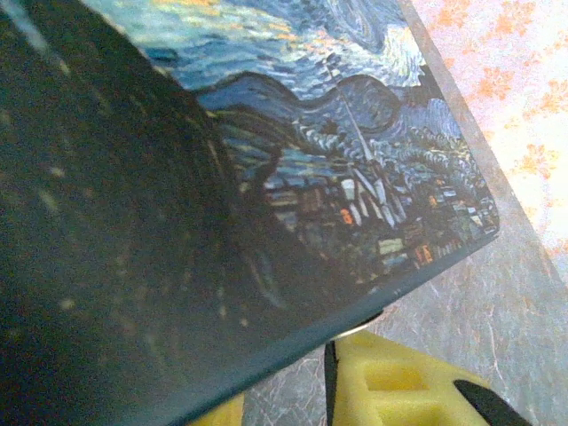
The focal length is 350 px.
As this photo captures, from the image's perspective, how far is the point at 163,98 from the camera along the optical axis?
54 mm

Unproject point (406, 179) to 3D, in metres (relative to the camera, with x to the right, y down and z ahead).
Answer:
(0.030, -0.008, 0.083)

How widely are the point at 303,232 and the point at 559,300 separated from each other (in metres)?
0.52

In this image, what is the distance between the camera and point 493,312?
0.910ft

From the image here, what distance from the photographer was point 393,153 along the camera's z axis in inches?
3.31

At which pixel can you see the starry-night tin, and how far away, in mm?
(319, 177), 68 mm

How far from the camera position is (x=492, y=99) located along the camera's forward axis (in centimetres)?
57.7

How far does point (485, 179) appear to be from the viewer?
42.4 cm

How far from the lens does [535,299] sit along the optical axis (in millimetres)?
368

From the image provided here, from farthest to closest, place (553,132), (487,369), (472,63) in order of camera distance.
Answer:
(472,63), (553,132), (487,369)

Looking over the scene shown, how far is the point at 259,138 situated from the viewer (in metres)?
0.06

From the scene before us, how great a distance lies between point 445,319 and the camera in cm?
22.0

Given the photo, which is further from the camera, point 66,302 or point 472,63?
point 472,63

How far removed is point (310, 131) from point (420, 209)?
1.31 inches

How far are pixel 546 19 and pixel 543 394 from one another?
0.53 m

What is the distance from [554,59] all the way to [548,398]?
0.49 m

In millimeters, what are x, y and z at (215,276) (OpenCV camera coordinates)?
(-9, 9, 50)

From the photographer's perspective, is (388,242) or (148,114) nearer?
(148,114)
